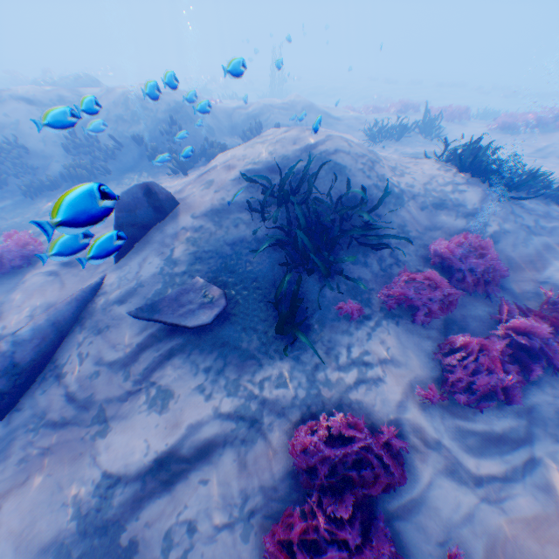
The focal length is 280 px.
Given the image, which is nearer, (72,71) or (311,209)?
(311,209)

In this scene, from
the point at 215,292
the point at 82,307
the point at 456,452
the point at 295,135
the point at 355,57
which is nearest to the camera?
the point at 456,452

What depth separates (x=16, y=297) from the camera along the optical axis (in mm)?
5941

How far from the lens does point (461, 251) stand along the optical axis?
5.45m

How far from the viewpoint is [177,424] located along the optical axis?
3.87 m

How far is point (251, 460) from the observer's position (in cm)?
361

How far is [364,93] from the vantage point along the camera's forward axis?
112 feet

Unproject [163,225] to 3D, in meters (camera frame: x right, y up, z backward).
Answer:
(-2.48, 1.15, -5.98)

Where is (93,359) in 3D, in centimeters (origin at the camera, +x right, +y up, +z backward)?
(-303, -131, -457)

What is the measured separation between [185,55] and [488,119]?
76.1m

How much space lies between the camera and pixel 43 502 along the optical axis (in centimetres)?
359

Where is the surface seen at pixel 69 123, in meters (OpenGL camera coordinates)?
(-3.45, 2.56, -4.59)

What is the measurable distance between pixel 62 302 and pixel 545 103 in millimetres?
45247

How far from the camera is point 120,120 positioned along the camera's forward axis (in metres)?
11.5

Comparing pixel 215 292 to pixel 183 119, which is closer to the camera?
pixel 215 292

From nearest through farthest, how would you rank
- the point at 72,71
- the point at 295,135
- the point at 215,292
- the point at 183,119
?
the point at 215,292
the point at 295,135
the point at 183,119
the point at 72,71

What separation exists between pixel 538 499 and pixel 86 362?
6.43 metres

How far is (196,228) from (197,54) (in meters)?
90.6

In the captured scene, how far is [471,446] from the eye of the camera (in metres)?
3.61

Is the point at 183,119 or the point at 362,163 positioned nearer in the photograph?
the point at 362,163

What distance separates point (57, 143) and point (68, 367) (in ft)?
36.2

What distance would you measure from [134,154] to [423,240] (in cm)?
1111

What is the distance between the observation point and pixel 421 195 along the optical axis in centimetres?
651
